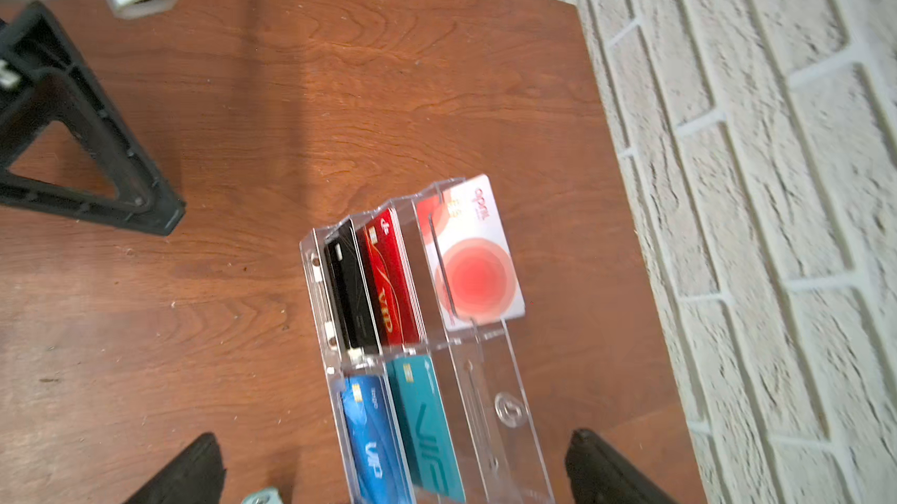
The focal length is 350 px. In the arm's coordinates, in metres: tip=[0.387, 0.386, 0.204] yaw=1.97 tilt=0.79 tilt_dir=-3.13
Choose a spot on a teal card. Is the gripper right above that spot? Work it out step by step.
Teal card: pixel (428, 443)
Going straight down, the gripper lands at: (302, 383)
Error right in the image ≈ 0.079 m
Error up in the image ≈ -0.036 m
Image right, in the arm's axes = (cos(yaw), sin(yaw)) = (cos(1.97), sin(1.97)) = (-0.389, 0.921)
Image up, in the arm's axes = (-sin(yaw), cos(yaw)) = (-0.921, -0.389)
Move = error right × image right + error up × image up = 0.079 × (-0.389, 0.921) + (-0.036) × (-0.921, -0.389) = (0.002, 0.087) m
Goal = tip + move = (0.387, 0.386) + (0.002, 0.087) = (0.389, 0.473) m
Distance to move = √(0.002² + 0.087²) = 0.087 m
Lined up (within 0.02 m)? 0.087 ≥ 0.02, so no
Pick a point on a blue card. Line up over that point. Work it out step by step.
Blue card: pixel (382, 474)
Going straight down, the gripper lands at: (302, 383)
Error right in the image ≈ 0.053 m
Error up in the image ≈ -0.055 m
Image right, in the arm's axes = (cos(yaw), sin(yaw)) = (cos(1.97), sin(1.97)) = (-0.389, 0.921)
Image up, in the arm's axes = (-sin(yaw), cos(yaw)) = (-0.921, -0.389)
Move = error right × image right + error up × image up = 0.053 × (-0.389, 0.921) + (-0.055) × (-0.921, -0.389) = (0.030, 0.070) m
Goal = tip + move = (0.387, 0.386) + (0.030, 0.070) = (0.417, 0.456) m
Distance to move = √(0.030² + 0.070²) = 0.076 m
Lined up to begin with (within 0.02 m)? 0.076 ≥ 0.02, so no
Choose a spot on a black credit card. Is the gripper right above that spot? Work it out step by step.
Black credit card: pixel (350, 295)
Going straight down, the gripper lands at: (302, 383)
Error right in the image ≈ 0.027 m
Error up in the image ≈ 0.060 m
Image right, in the arm's axes = (cos(yaw), sin(yaw)) = (cos(1.97), sin(1.97)) = (-0.389, 0.921)
Image up, in the arm's axes = (-sin(yaw), cos(yaw)) = (-0.921, -0.389)
Move = error right × image right + error up × image up = 0.027 × (-0.389, 0.921) + 0.060 × (-0.921, -0.389) = (-0.066, 0.002) m
Goal = tip + move = (0.387, 0.386) + (-0.066, 0.002) = (0.321, 0.388) m
Distance to move = √((-0.066)² + 0.002²) = 0.066 m
Lined up (within 0.02 m)? 0.066 ≥ 0.02, so no
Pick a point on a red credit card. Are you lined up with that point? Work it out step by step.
Red credit card: pixel (379, 238)
Going straight down, the gripper lands at: (302, 383)
Error right in the image ≈ 0.042 m
Error up in the image ≈ 0.096 m
Image right, in the arm's axes = (cos(yaw), sin(yaw)) = (cos(1.97), sin(1.97)) = (-0.389, 0.921)
Image up, in the arm's axes = (-sin(yaw), cos(yaw)) = (-0.921, -0.389)
Move = error right × image right + error up × image up = 0.042 × (-0.389, 0.921) + 0.096 × (-0.921, -0.389) = (-0.105, 0.001) m
Goal = tip + move = (0.387, 0.386) + (-0.105, 0.001) = (0.282, 0.387) m
Distance to move = √((-0.105)² + 0.001²) = 0.105 m
Lined up (within 0.02 m)? 0.105 ≥ 0.02, so no
